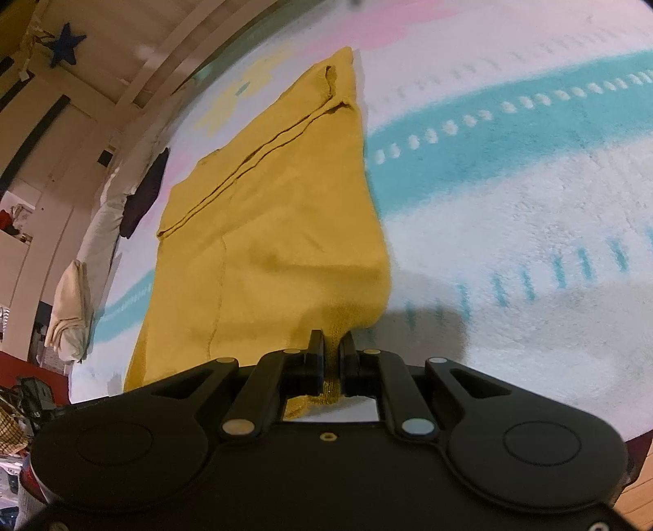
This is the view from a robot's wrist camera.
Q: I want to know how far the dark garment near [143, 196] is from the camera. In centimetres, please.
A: Estimated at 68.7 centimetres.
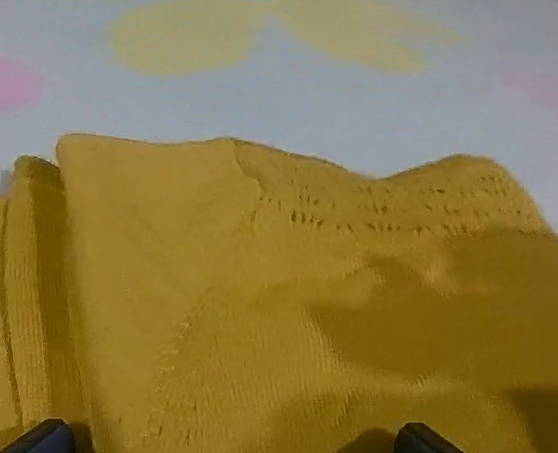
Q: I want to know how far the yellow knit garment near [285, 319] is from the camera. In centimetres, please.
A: Estimated at 16.8 centimetres.
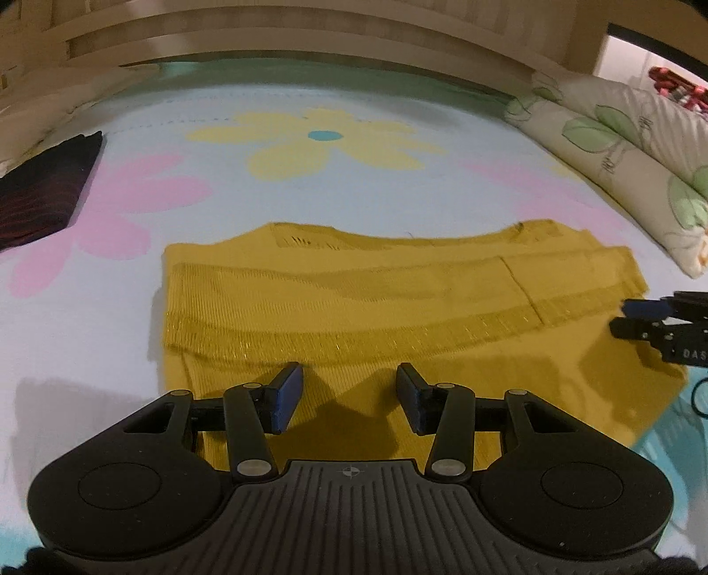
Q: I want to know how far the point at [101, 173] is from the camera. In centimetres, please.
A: Estimated at 26.9 centimetres.
